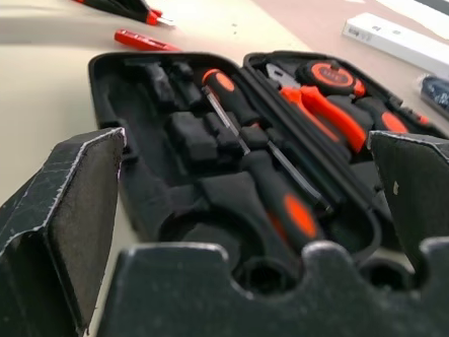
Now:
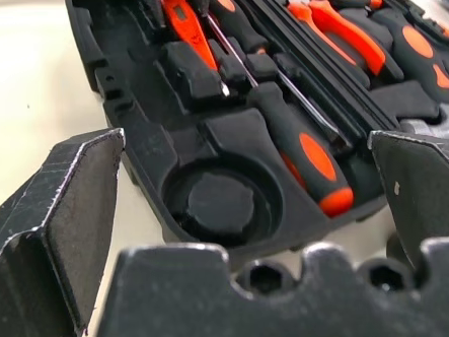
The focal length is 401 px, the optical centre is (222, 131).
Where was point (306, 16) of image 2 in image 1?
[296, 99]
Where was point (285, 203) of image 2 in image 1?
[268, 254]
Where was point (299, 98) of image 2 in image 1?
[287, 167]
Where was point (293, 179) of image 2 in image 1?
[277, 233]
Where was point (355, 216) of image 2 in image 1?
hidden
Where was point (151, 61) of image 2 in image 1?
[157, 128]
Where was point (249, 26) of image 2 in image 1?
[246, 104]
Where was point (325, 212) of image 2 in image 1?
hidden
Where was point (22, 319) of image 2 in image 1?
on the gripper
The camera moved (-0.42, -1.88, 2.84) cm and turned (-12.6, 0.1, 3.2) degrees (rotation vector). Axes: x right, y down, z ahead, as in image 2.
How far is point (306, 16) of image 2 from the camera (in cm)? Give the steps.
In image 1: (296, 99)
Lens distortion: small
Without the rotation = (296, 99) rotated by (12.6, -0.1, -3.2) degrees = (294, 3)
Disparity in y = 3 - 16 = -13 px
Pixels from centre = 3 - 131 = -128 px
Depth = (focal length · move down - pixels from centre · move ahead) / disparity = (401 · (-1.88) - (-128) · 2.84) / (-13) = (-753.88 - (-363.52)) / (-13) = -390.36 / (-13) = 30.0 cm
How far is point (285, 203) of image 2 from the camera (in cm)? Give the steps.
In image 1: (268, 254)
Lens distortion: small
Without the rotation = (268, 254) rotated by (12.6, -0.1, -3.2) degrees = (270, 160)
Disparity in y = 160 - 203 = -43 px
Pixels from centre = 160 - 131 = 29 px
Depth = (focal length · move down - pixels from centre · move ahead) / disparity = (401 · (-1.88) - 29 · 2.84) / (-43) = (-753.88 - 82.36) / (-43) = -836.24 / (-43) = 19.4 cm
